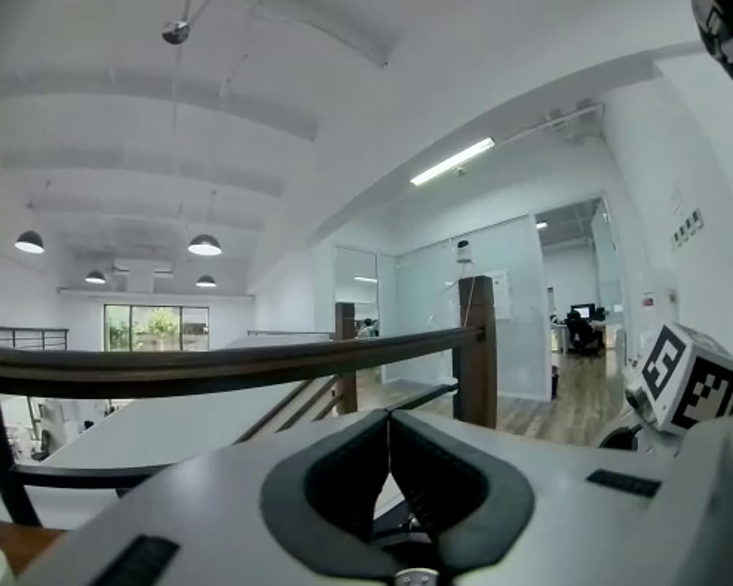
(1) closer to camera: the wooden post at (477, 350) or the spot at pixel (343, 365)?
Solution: Going with the spot at pixel (343, 365).
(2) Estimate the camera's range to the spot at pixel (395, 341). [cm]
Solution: Estimated at 64 cm.
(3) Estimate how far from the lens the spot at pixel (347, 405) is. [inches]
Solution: 82 in, roughly.
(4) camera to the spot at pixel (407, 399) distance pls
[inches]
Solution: Roughly 28 in.
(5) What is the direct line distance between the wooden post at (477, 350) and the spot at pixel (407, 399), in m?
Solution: Around 0.53 m.
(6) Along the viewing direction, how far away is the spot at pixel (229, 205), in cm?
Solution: 385 cm, roughly.
